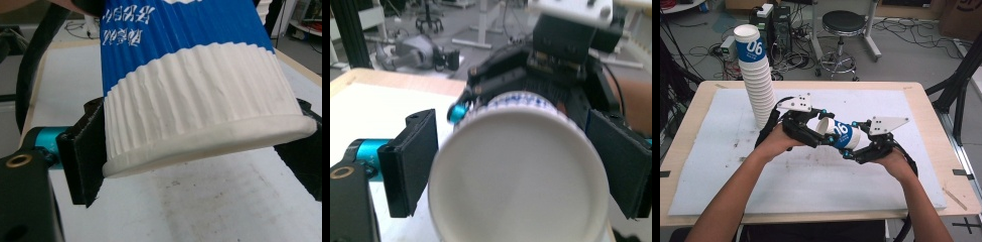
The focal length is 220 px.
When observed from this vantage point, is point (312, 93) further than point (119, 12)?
Yes

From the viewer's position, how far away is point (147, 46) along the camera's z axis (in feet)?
0.294

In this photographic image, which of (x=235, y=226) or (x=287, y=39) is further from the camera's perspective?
(x=287, y=39)

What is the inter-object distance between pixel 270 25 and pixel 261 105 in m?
1.299

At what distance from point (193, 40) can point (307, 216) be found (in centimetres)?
22.7

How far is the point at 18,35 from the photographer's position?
186.7 centimetres

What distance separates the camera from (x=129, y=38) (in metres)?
0.096

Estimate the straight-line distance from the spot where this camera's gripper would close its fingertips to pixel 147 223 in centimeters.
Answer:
13.6

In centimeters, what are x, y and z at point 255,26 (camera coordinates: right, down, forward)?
(4.1, -4.1, 9.1)

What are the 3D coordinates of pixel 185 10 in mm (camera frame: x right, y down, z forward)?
(10, -45, 89)

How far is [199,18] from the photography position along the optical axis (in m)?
0.087

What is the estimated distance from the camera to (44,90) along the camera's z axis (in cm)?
38.0

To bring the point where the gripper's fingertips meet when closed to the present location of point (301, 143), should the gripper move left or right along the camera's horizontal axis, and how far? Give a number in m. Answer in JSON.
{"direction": "right", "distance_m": 0.044}

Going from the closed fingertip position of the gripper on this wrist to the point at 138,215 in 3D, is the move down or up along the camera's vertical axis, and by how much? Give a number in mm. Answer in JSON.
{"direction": "down", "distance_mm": 84}

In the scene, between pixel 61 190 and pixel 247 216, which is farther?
pixel 61 190

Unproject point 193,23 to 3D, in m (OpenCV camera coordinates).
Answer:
(0.013, -0.039, 0.087)

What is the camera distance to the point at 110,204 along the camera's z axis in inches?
8.83

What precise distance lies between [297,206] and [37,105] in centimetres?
37.6

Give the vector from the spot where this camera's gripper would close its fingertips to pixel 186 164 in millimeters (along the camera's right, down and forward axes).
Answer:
(14, 44, 151)

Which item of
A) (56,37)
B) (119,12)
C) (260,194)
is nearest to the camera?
(119,12)

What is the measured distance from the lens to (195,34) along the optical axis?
0.085 meters

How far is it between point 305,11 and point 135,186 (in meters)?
2.947

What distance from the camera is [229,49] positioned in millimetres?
77

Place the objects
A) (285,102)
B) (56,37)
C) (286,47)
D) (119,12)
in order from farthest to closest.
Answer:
1. (286,47)
2. (56,37)
3. (119,12)
4. (285,102)

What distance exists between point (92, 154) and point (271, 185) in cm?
22.2

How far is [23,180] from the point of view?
62mm

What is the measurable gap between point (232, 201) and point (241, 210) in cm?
1.3
